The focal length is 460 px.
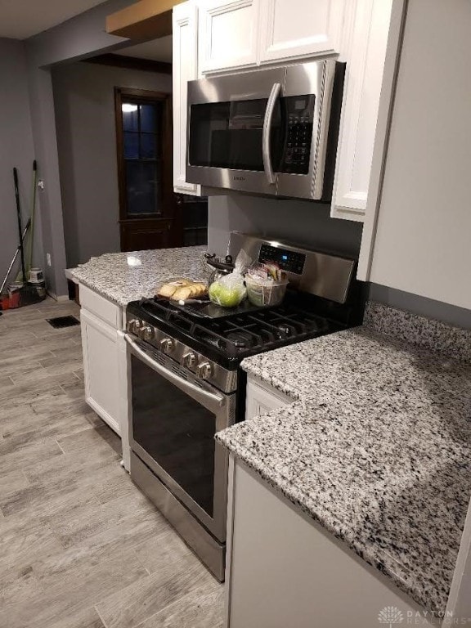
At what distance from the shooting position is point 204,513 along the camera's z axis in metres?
1.72

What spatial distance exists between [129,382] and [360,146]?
1.35m

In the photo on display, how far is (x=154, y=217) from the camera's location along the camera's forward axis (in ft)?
18.5

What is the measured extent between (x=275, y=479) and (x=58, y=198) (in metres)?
4.38

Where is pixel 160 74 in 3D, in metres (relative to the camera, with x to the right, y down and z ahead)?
(-0.84, -2.70, 5.21)

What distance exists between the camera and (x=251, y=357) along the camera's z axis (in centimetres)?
150

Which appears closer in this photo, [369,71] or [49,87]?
[369,71]

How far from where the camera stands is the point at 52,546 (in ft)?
6.19

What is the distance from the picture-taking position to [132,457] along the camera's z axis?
2.19m

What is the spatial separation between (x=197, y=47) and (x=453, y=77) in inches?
62.3

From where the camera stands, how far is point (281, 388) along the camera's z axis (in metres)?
1.34

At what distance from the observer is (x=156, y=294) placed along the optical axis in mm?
1986

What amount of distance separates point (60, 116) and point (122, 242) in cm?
145

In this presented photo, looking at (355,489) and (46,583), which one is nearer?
(355,489)

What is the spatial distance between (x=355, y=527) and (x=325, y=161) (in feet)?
3.68

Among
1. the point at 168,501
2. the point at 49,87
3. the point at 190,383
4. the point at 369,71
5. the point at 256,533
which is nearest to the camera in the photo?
the point at 256,533

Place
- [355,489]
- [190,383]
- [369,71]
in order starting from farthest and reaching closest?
[190,383] → [369,71] → [355,489]

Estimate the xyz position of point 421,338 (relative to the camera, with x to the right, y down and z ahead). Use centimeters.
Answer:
(67, 9, 167)

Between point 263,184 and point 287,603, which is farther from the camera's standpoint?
point 263,184

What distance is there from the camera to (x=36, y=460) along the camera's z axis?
7.87 feet

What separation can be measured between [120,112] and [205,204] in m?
1.60

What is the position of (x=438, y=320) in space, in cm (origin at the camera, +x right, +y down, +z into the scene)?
(71, 2, 161)

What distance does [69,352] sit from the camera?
12.1 feet
